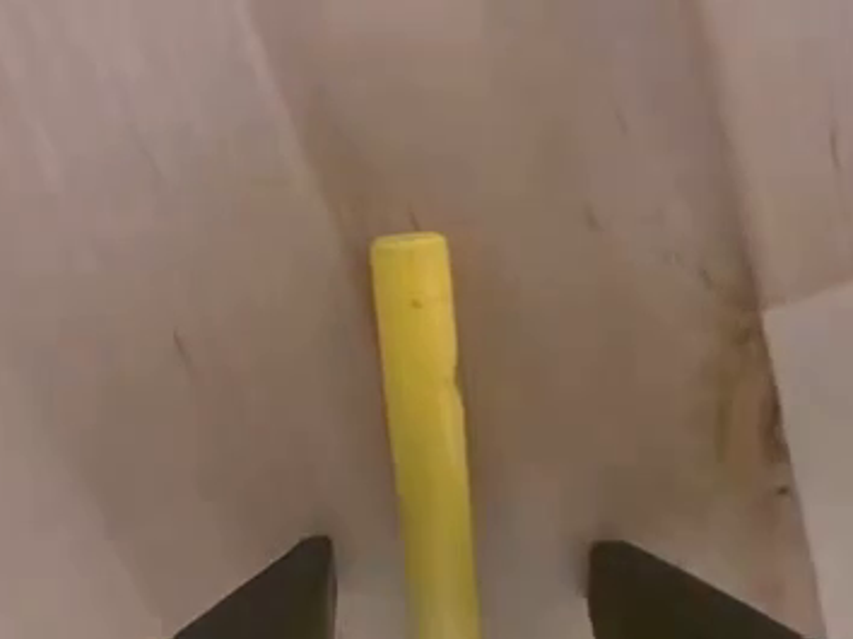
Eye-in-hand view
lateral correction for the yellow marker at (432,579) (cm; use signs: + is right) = -0.6
